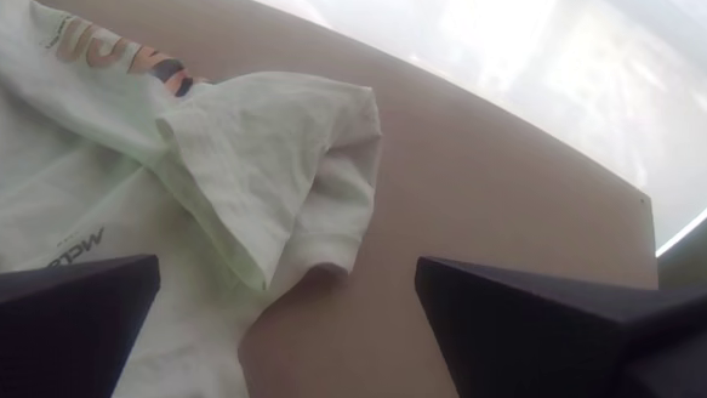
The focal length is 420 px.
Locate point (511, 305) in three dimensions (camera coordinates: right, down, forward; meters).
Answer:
(0.030, 0.020, 0.073)

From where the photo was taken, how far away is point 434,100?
46.3 cm

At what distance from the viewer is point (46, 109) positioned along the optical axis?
0.31m

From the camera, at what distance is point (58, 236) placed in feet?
0.86

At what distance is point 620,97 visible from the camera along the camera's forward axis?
1.941ft

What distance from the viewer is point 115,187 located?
296mm

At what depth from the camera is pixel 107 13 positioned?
0.43 metres

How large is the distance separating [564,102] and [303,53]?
1.552 ft

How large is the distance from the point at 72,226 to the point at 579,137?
0.77 meters

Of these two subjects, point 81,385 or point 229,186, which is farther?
point 229,186

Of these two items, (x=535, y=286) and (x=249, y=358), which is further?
(x=249, y=358)

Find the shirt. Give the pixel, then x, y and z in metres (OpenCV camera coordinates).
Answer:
(72, 186), at (-0.227, -0.006, 0.284)

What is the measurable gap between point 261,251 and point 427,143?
22.4 cm

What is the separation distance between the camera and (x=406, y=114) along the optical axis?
17.23 inches

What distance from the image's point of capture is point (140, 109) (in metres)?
0.33

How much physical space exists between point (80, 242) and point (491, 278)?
0.939 ft

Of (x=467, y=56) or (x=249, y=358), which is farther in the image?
(x=467, y=56)

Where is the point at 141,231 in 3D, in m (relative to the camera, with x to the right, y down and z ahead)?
(-0.154, 0.026, 0.278)
